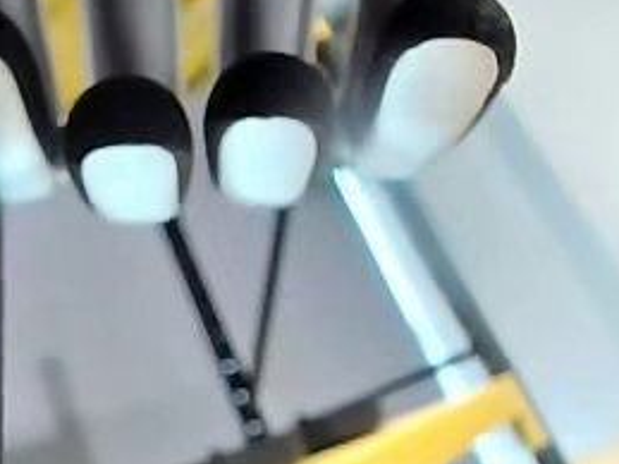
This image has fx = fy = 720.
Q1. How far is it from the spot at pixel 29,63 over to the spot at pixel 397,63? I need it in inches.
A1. 2.0 inches.

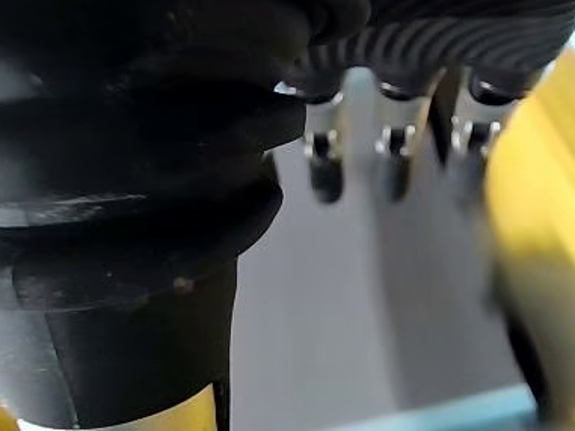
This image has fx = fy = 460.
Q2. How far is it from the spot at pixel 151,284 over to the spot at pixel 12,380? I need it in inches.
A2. 1.0 inches.

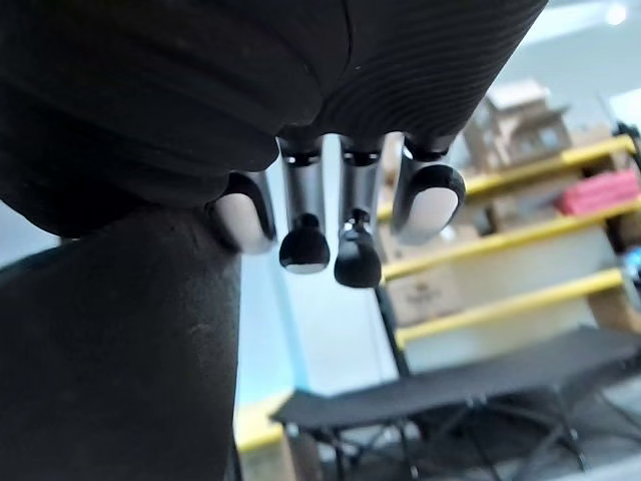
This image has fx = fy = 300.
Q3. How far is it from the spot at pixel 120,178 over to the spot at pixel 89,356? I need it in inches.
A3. 1.3 inches.

